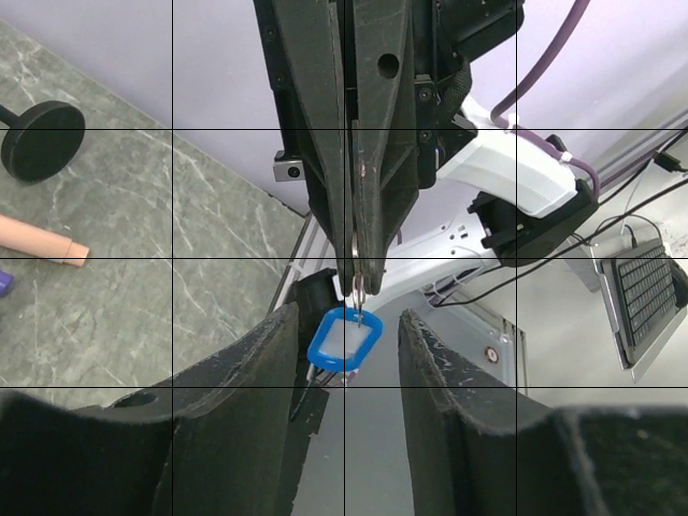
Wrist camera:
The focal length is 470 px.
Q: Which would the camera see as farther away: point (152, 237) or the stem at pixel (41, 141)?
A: point (152, 237)
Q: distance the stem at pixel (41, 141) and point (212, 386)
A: 23.8 inches
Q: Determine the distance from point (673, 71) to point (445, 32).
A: 23.2 inches
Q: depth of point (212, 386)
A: 3.3 inches
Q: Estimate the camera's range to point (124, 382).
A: 21.1 inches
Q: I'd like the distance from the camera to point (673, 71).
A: 25.3 inches
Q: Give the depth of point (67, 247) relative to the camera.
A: 21.8 inches
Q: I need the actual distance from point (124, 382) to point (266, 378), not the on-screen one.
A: 20.0 inches
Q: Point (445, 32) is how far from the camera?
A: 10.0 inches
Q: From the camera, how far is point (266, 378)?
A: 4.0 inches
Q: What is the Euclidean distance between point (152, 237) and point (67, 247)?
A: 4.7 inches
